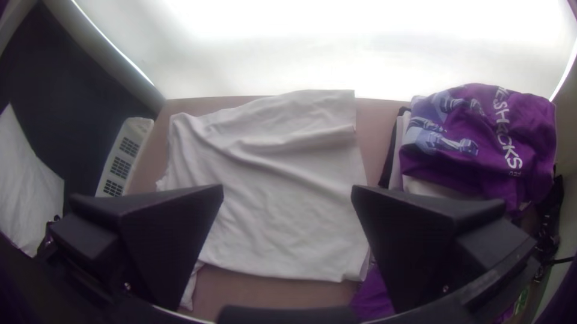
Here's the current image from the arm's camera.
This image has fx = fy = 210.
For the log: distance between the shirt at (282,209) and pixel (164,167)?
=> 448 mm
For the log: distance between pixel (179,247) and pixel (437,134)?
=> 295 mm
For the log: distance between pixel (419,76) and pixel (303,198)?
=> 437 mm
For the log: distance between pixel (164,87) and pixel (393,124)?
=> 1150 mm
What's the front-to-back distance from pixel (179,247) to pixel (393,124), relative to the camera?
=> 332 mm
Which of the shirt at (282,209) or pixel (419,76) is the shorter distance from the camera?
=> the shirt at (282,209)
